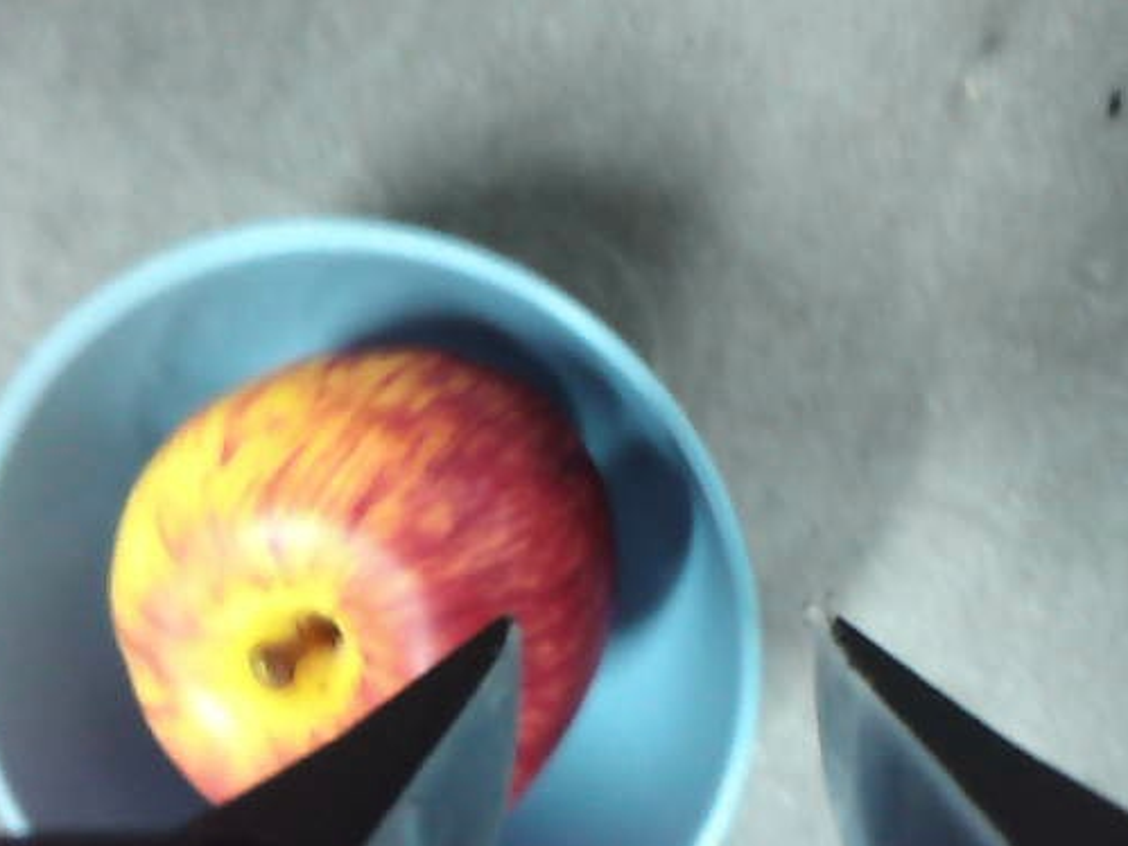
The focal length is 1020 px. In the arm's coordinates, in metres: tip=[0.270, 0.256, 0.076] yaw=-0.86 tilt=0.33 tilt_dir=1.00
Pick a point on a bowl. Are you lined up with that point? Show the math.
Bowl: at (715, 562)
Spot straight below the gripper: (697, 582)
Offset right in the image ~ 0.004 m
Offset up in the image ~ 0.006 m
Image right, in the arm's axes = (cos(yaw), sin(yaw)) = (cos(-0.86), sin(-0.86)) = (0.652, -0.758)
Image up, in the arm's axes = (-sin(yaw), cos(yaw)) = (0.758, 0.652)
Move = offset right * image right + offset up * image up = 0.004 * (0.652, -0.758) + 0.006 * (0.758, 0.652) = (0.007, 0.001) m
Goal = tip + move = (0.270, 0.256) + (0.007, 0.001) = (0.277, 0.257) m
Length of the move = sqrt(0.007**2 + 0.001**2) = 0.007 m
Lined up (within 0.02 m)? 0.007 < 0.02, so yes
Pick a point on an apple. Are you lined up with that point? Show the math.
Apple: at (367, 571)
Spot straight below the gripper: (697, 582)
Offset right in the image ~ -0.042 m
Offset up in the image ~ 0.007 m
Image right, in the arm's axes = (cos(yaw), sin(yaw)) = (cos(-0.86), sin(-0.86)) = (0.652, -0.758)
Image up, in the arm's axes = (-sin(yaw), cos(yaw)) = (0.758, 0.652)
Move = offset right * image right + offset up * image up = -0.042 * (0.652, -0.758) + 0.007 * (0.758, 0.652) = (-0.022, 0.036) m
Goal = tip + move = (0.270, 0.256) + (-0.022, 0.036) = (0.248, 0.292) m
Length of the move = sqrt((-0.022)**2 + 0.036**2) = 0.042 m
Lined up (within 0.02 m)? 0.042 >= 0.02, so no
